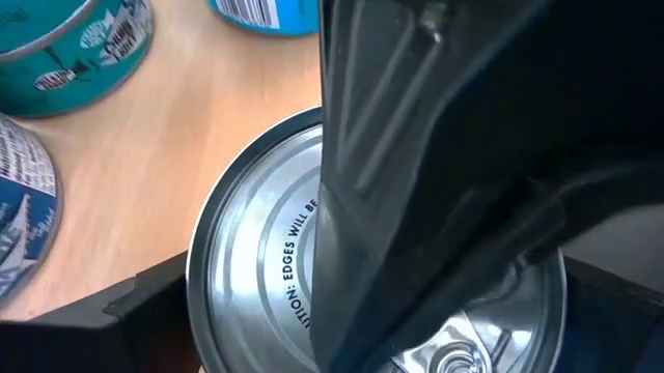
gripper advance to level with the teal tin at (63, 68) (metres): 0.037
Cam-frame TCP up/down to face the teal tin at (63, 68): up
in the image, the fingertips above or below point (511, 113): below
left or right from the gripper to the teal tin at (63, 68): left
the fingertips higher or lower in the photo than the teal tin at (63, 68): lower
